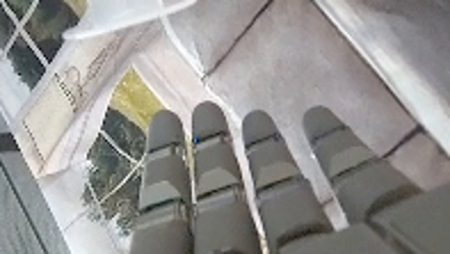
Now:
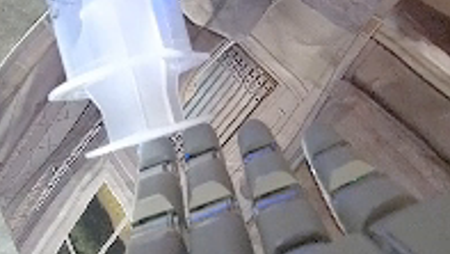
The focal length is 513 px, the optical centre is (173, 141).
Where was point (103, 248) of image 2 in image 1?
out of view
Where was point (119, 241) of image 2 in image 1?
out of view
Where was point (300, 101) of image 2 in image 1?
out of view
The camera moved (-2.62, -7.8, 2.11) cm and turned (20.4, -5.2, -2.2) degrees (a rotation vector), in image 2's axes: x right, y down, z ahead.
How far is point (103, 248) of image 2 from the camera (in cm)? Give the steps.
Same point in image 1: out of view, so can't triangulate
Estimated depth ≈ 85.4 cm
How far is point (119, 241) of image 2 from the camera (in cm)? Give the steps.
Same point in image 1: out of view, so can't triangulate
Estimated depth ≈ 83.6 cm
